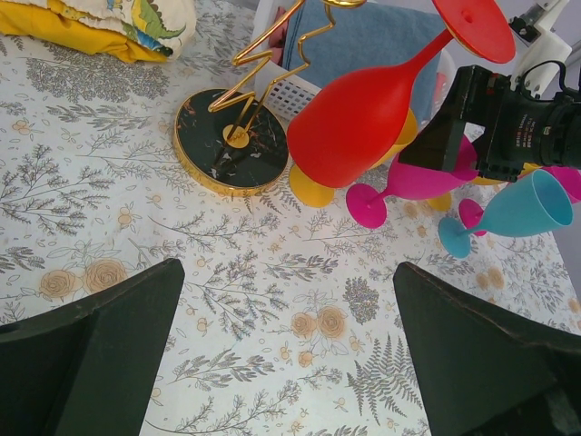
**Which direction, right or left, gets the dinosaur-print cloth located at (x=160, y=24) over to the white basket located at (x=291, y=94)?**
Right

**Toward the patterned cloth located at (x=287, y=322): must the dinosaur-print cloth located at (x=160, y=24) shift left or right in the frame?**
Right

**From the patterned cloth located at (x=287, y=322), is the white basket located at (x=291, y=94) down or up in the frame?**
Up

